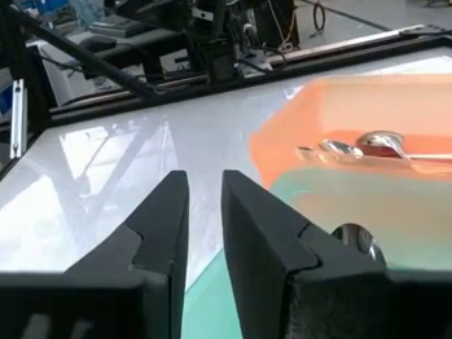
How far does the arm still need to advance before the fingertips are even with the spoon at (387, 140)?
[1] 29.9 cm
[2] 16.5 cm
1
How big is the sideways gap from the hand to the spoon at (387, 140), and which way?
[1] 21.7 cm right
[2] 21.7 cm left
1
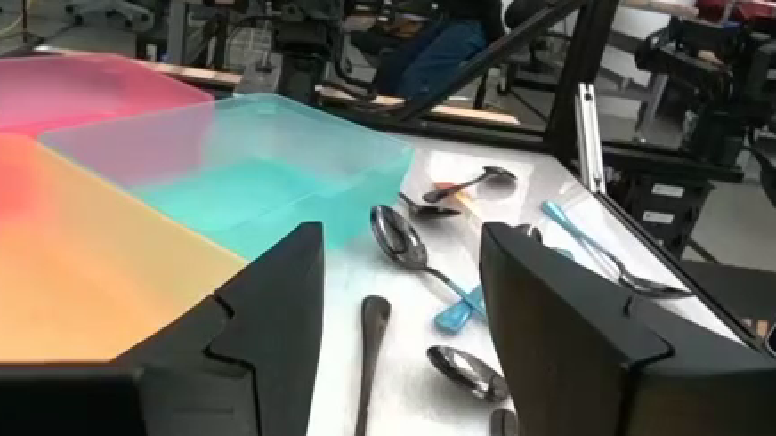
How far does the arm still need to advance before the fingertips are even with the black spoon at (472, 374)?
[1] 8.0 cm
[2] 16.2 cm
2
How big is the sideways gap from the hand to the black spoon at (472, 374), and which way?
[1] 5.8 cm left
[2] 5.8 cm right
2
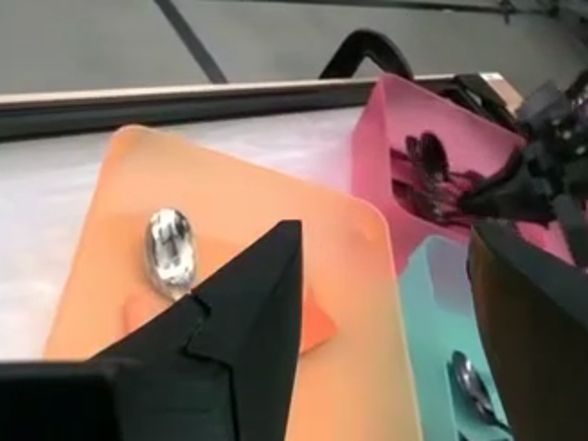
How far does the arm still need to advance before the fingertips are even with the orange tray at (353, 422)?
[1] 17.0 cm
[2] 30.9 cm
1
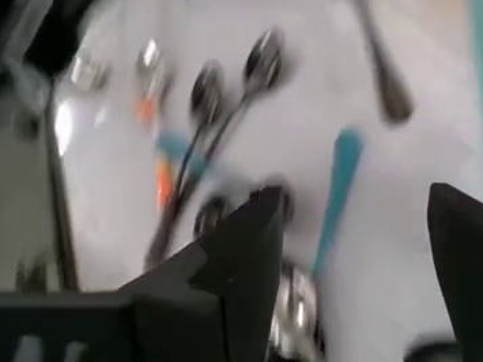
How far does the arm still need to advance before the fingertips are even with the shiny spoon at (208, 98)?
[1] 25.8 cm
[2] 17.2 cm
[3] 38.7 cm
[4] 58.0 cm
1
